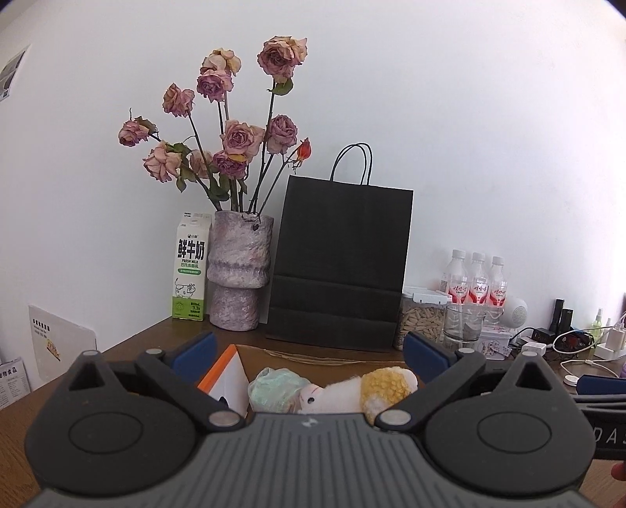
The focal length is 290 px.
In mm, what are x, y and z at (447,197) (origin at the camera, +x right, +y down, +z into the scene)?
(332, -154, 643)

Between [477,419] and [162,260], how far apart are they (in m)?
0.755

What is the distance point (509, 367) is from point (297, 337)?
500mm

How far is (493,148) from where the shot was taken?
0.628 m

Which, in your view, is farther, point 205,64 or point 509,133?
point 509,133

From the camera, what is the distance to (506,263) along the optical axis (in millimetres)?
645

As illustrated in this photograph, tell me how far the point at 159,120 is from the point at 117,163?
0.571ft

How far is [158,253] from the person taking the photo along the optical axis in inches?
26.78

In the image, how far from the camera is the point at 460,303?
1.949ft

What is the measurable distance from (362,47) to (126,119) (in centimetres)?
70.4

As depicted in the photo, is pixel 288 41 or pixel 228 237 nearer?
pixel 288 41

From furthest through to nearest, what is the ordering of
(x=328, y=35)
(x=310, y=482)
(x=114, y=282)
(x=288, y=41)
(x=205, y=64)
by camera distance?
1. (x=114, y=282)
2. (x=328, y=35)
3. (x=205, y=64)
4. (x=288, y=41)
5. (x=310, y=482)

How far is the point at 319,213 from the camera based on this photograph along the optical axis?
1.832 ft

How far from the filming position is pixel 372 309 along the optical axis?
1.812 feet

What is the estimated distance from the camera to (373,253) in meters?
0.550

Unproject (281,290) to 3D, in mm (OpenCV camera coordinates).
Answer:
(-57, 55, 559)

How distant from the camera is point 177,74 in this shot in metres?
0.647
